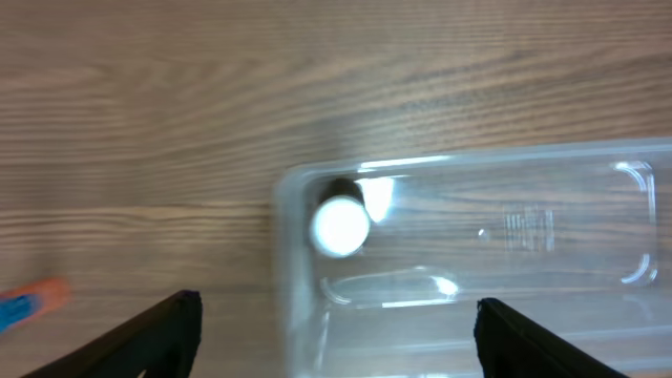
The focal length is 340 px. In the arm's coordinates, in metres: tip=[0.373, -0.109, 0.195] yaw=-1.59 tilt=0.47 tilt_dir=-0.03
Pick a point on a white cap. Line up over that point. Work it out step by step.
White cap: pixel (341, 224)
Spot straight below the gripper: (334, 256)
Gap right in the picture ~ 0.004 m
Gap up in the picture ~ 0.016 m
Picture right, in the arm's axes = (cos(yaw), sin(yaw)) = (cos(-1.59), sin(-1.59)) = (-0.019, -1.000)
Picture up, in the arm's axes = (-sin(yaw), cos(yaw)) = (1.000, -0.019)
Move = gap right * picture right + gap up * picture up = 0.004 * (-0.019, -1.000) + 0.016 * (1.000, -0.019) = (0.016, -0.004) m
New position = tip + move = (0.373, -0.109) + (0.016, -0.004) = (0.389, -0.113) m
Length of the move = sqrt(0.016**2 + (-0.004)**2) = 0.016 m
Lined up to begin with (within 0.02 m)? 0.016 < 0.02, so yes
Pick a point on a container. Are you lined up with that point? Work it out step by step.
Container: pixel (528, 226)
Spot straight below the gripper: (334, 256)
Gap right in the picture ~ 0.168 m
Gap up in the picture ~ 0.006 m
Picture right, in the arm's axes = (cos(yaw), sin(yaw)) = (cos(-1.59), sin(-1.59)) = (-0.019, -1.000)
Picture up, in the arm's axes = (-sin(yaw), cos(yaw)) = (1.000, -0.019)
Move = gap right * picture right + gap up * picture up = 0.168 * (-0.019, -1.000) + 0.006 * (1.000, -0.019) = (0.003, -0.168) m
New position = tip + move = (0.373, -0.109) + (0.003, -0.168) = (0.376, -0.277) m
Length of the move = sqrt(0.003**2 + (-0.168)**2) = 0.168 m
Lined up (within 0.02 m)? 0.168 >= 0.02, so no
